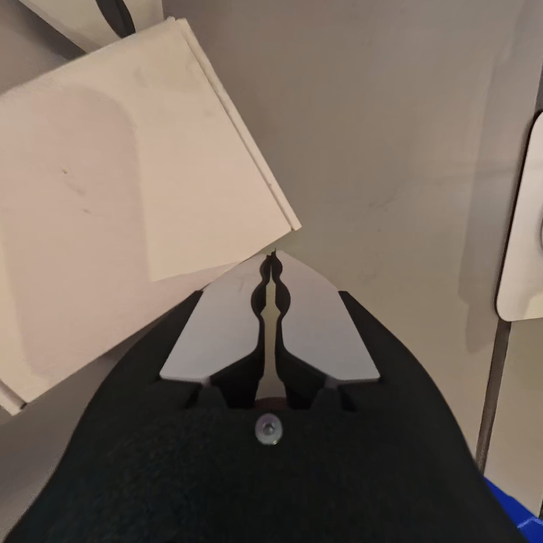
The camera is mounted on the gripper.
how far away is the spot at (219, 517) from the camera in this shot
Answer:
About 3.8 cm
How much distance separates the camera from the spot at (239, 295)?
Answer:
About 9.3 cm
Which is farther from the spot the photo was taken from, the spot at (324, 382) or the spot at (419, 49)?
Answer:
The spot at (419, 49)
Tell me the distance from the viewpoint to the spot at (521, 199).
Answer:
About 23.8 cm
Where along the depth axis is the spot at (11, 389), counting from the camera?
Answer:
About 9.7 cm
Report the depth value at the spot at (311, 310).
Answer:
About 8.5 cm
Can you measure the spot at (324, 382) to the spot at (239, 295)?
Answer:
About 4.6 cm
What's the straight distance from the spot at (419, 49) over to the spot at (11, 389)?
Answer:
About 33.6 cm
